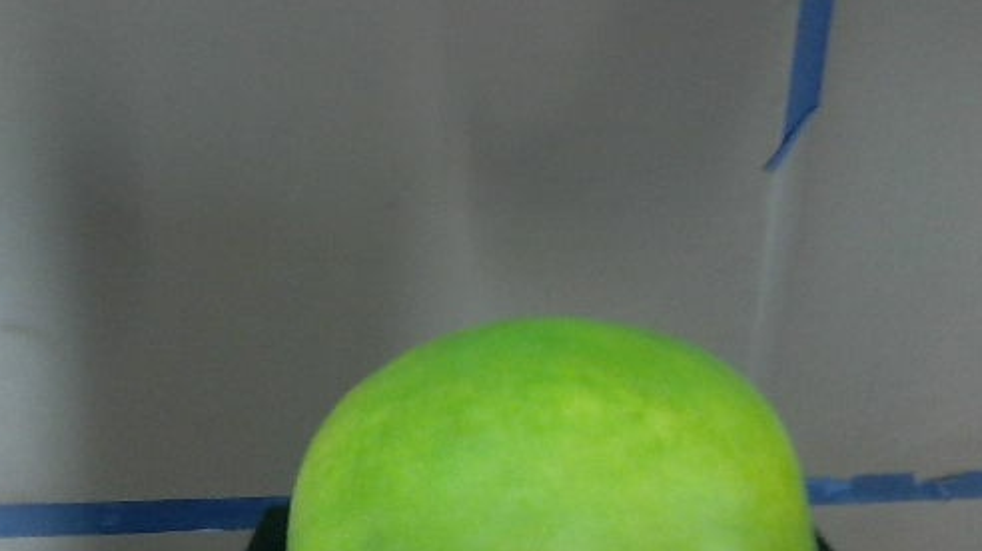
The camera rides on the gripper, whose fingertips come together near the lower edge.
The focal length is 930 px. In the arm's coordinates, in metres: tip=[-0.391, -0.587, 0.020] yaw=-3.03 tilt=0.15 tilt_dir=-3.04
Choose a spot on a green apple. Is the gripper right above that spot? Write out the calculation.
Green apple: pixel (547, 500)
Where the gripper would land: (524, 537)
Error right in the image ~ -0.002 m
Error up in the image ~ 0.019 m
Image right, in the arm's axes = (cos(yaw), sin(yaw)) = (cos(-3.03), sin(-3.03)) = (-0.994, -0.111)
Image up, in the arm's axes = (-sin(yaw), cos(yaw)) = (0.111, -0.994)
Move = error right * image right + error up * image up = -0.002 * (-0.994, -0.111) + 0.019 * (0.111, -0.994) = (0.004, -0.019) m
Target = tip + move = (-0.391, -0.587) + (0.004, -0.019) = (-0.387, -0.606) m
Distance to move = sqrt(0.004**2 + (-0.019)**2) = 0.019 m
Lined up (within 0.02 m)? 0.019 < 0.02, so yes
